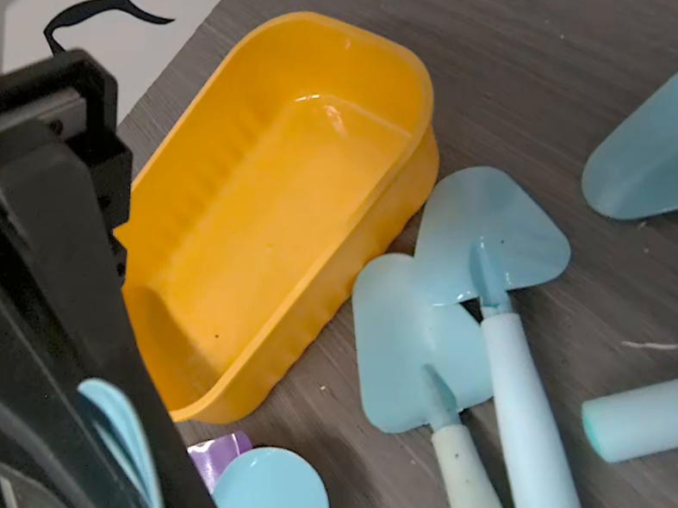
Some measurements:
(1) If you measured straight from point (290, 273) to point (407, 407) with a ruler, what would you get (centimeters)? Round it. Say it as you would aloud.
Solution: twelve centimetres
(2) Straight-line distance, point (344, 61) to point (476, 413) (centimeters)? Round it. Say it as you would aloud.
Solution: twenty-two centimetres
(3) ok so point (661, 295) and point (290, 273), which one is further away from the camera in this shot
Solution: point (290, 273)
(4) How far are point (575, 479) and point (661, 295) from each other (centimeters)? Round it. Say it as you would aloud.
Solution: nine centimetres
(5) What distance is point (575, 479) from the camera at (centimeters)? Round it. Say it as you would aloud.
Solution: twenty-nine centimetres
(6) quick check: point (407, 407) or point (344, 61) closer to cam?
Solution: point (407, 407)
(7) How far from the camera would you say point (476, 413) is (centimeters)? Round it. Say it as you would aloud.
Solution: thirty-two centimetres
(8) Please tell me the depth of point (238, 213) as seen from the camera. (Unit: centimeters) Round it. Say it as you would aloud.
Solution: forty-two centimetres
